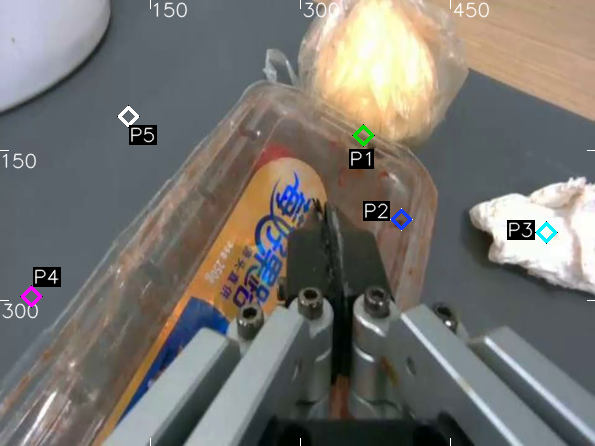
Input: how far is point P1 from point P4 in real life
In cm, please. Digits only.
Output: 17.1
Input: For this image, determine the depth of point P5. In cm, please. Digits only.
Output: 19.2
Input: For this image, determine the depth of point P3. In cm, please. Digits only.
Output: 14.7
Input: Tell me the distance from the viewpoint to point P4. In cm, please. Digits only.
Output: 13.4
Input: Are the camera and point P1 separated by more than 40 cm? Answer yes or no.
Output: no
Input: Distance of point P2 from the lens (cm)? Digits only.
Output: 15.9
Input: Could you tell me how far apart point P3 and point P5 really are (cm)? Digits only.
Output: 24.1
